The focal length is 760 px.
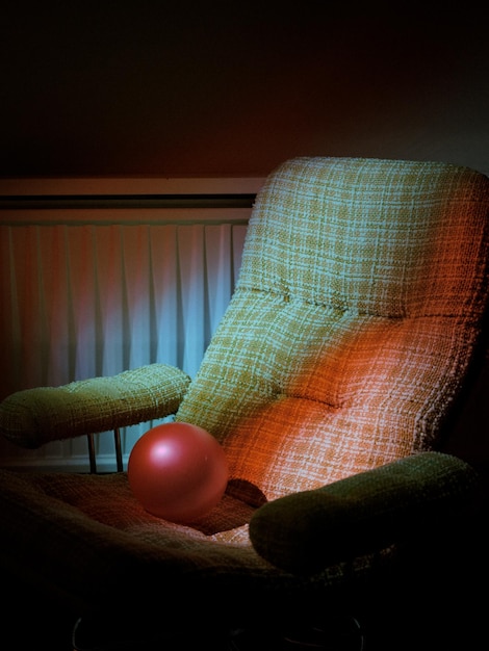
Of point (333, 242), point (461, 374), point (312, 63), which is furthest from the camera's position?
point (312, 63)

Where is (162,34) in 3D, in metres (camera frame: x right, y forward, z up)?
(-0.20, 1.89, 0.72)

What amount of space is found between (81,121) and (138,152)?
0.17 m

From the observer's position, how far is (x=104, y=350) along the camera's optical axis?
6.98ft

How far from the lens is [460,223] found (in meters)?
1.40

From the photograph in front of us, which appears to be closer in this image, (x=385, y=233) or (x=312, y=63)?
(x=385, y=233)

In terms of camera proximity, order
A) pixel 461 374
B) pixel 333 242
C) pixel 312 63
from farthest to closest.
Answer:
pixel 312 63, pixel 333 242, pixel 461 374

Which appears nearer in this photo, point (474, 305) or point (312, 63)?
point (474, 305)

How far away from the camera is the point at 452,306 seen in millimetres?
1378

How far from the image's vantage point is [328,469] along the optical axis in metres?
1.41

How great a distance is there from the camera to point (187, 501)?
1329mm

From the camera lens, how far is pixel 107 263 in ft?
6.84

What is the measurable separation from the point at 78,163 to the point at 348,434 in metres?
1.18

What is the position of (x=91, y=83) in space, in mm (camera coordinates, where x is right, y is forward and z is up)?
(-399, 1985, 630)

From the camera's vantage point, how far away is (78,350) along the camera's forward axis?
2.12 meters

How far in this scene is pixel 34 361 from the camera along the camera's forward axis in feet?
6.98

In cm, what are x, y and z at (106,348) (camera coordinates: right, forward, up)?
(-38, 212, -7)

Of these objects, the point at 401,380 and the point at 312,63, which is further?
the point at 312,63

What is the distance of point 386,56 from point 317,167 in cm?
50

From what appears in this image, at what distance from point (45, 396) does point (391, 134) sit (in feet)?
3.91

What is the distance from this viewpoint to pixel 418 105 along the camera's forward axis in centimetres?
201

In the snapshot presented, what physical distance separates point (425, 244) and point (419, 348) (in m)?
0.21

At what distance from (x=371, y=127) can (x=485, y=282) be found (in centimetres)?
83
